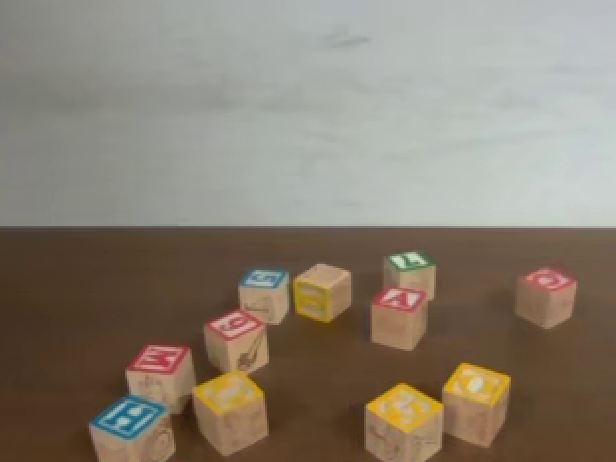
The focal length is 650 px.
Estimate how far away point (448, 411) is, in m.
0.361
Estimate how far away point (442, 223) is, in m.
0.632
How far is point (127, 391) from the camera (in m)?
0.412
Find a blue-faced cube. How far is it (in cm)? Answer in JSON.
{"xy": [131, 429], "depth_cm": 33.6}
